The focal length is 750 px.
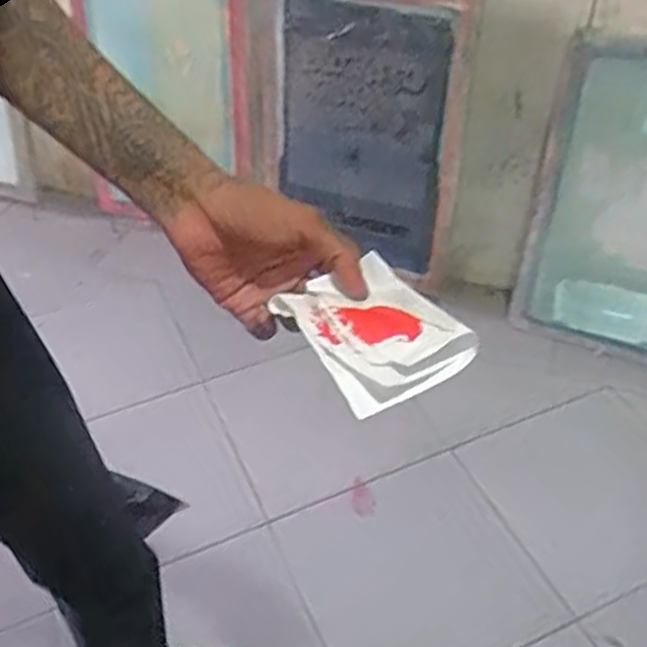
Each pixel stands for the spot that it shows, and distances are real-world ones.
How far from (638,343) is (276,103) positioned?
95.9cm

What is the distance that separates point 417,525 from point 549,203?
2.322 ft

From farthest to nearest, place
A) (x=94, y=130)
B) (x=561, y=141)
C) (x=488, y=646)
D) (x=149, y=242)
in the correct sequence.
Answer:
(x=149, y=242) → (x=561, y=141) → (x=488, y=646) → (x=94, y=130)

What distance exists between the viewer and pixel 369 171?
64.14 inches

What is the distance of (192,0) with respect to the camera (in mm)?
1629

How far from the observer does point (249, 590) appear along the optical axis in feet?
4.27

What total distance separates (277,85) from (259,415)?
720 millimetres

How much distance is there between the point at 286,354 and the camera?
5.473 ft

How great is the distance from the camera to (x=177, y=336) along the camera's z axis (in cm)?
178.8

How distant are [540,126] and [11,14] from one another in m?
1.25

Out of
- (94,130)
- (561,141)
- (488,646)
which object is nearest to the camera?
(94,130)

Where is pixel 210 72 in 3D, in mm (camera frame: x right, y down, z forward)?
(-256, -569, 1703)

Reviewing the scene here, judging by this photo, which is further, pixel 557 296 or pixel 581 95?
pixel 557 296

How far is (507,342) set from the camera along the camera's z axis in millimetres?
1629

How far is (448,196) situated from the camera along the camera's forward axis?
5.252ft

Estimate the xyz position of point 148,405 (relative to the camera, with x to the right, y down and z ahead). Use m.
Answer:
(-0.368, 0.173, 1.567)

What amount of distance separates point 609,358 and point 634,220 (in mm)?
311

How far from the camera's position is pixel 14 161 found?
2066mm

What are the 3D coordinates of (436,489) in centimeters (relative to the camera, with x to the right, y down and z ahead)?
(22.2, 32.7, 146.7)

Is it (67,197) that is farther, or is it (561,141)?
(67,197)

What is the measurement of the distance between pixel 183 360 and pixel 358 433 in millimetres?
464

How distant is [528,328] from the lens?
1.64 meters

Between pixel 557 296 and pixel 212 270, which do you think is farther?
pixel 557 296
